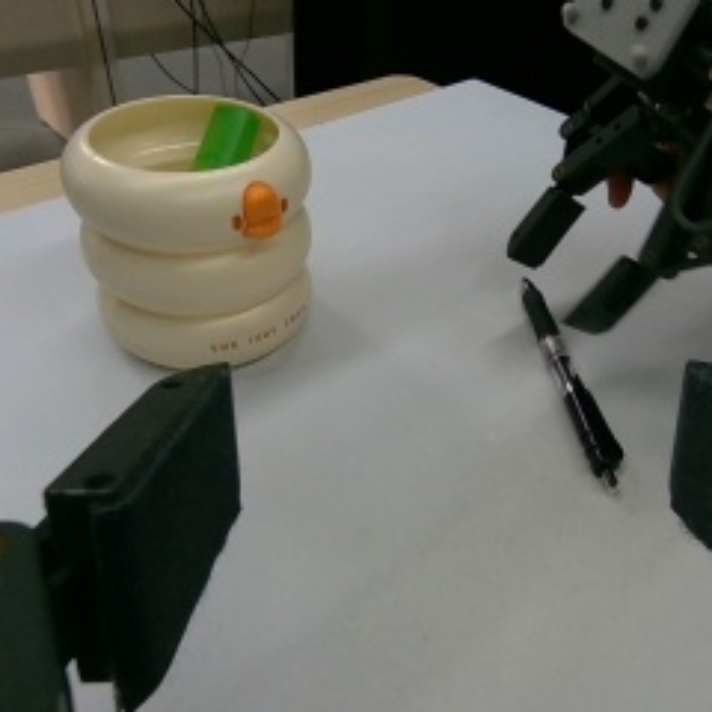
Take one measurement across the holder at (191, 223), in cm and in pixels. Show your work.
Real size ≈ 9.5 cm
Edge pixels: (81, 232), (310, 232)
Apparent size = 310 - 81 = 229 px
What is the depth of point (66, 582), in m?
0.07
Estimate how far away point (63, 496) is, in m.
0.07
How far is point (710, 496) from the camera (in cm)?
8.9
